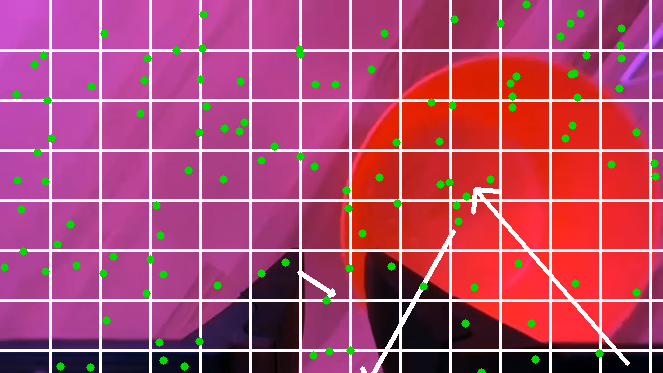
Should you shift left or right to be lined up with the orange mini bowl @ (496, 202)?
right
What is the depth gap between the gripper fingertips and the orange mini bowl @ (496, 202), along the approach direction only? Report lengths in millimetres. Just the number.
70
